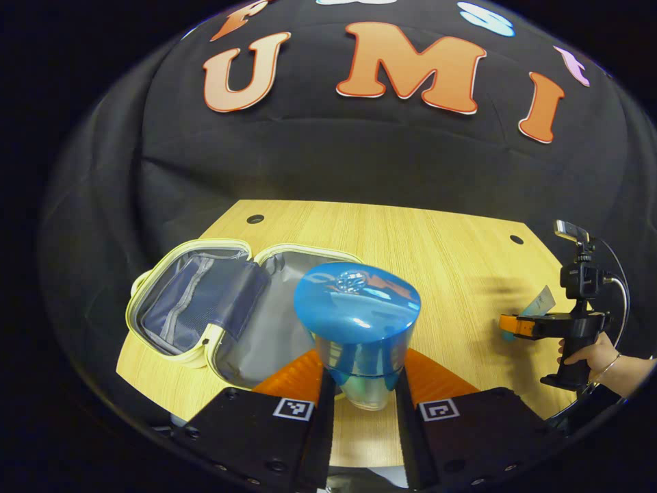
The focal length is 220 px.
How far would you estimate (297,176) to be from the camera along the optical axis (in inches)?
25.97

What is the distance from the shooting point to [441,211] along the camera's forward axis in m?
0.678

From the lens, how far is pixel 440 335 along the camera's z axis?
31.6 cm

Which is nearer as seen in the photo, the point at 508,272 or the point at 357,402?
the point at 357,402

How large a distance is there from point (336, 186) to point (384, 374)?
65.3 centimetres

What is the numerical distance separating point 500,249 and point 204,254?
789 millimetres

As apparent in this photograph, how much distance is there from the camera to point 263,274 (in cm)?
40.5

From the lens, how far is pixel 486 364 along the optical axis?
0.246m

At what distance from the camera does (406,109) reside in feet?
1.469

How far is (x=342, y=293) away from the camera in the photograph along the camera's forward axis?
0.078 metres

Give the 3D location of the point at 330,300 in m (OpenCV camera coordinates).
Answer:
(0.000, 0.022, 0.076)

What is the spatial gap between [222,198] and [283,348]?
665 millimetres

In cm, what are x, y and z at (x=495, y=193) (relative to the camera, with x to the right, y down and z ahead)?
(56.1, -21.5, 56.7)

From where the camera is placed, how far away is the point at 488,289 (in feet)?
1.277

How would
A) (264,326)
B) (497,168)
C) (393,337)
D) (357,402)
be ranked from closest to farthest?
(393,337)
(357,402)
(264,326)
(497,168)

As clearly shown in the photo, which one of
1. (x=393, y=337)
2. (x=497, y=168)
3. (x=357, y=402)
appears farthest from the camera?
(x=497, y=168)

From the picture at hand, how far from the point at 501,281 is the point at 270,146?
764 mm

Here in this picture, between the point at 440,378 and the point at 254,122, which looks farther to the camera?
the point at 254,122

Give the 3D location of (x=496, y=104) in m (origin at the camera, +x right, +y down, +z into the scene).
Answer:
(0.448, -0.476, 0.352)

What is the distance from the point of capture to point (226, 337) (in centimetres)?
27.4

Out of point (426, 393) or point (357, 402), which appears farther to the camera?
point (357, 402)

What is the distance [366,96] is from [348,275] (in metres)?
0.583

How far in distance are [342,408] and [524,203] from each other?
0.905 m
